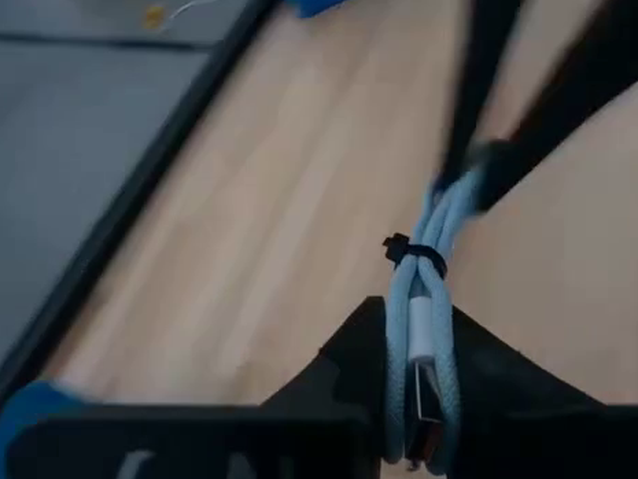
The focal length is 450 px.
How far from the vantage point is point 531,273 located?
26.0 cm

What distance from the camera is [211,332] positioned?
1.027 ft

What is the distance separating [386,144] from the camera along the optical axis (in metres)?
0.35

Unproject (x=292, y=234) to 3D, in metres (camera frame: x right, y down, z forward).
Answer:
(-0.018, -0.004, 0.334)

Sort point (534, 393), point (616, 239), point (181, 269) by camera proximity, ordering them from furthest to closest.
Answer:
point (181, 269)
point (616, 239)
point (534, 393)

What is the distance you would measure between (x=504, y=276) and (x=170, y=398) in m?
0.23

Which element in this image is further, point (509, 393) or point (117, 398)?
point (117, 398)

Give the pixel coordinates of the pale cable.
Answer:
[424, 319]

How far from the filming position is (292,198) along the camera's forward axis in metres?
0.35

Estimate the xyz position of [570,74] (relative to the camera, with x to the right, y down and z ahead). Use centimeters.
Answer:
(6.0, -4.0, 10.1)

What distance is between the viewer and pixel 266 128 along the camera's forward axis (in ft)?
1.32

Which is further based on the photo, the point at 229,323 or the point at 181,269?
the point at 181,269

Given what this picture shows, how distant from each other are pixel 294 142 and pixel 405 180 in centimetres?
10.9

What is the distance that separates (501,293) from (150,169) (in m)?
0.31

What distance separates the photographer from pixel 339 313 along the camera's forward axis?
28.9 cm

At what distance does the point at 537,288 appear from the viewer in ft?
0.84

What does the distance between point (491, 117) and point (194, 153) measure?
0.850 ft

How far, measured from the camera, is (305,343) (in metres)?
0.29
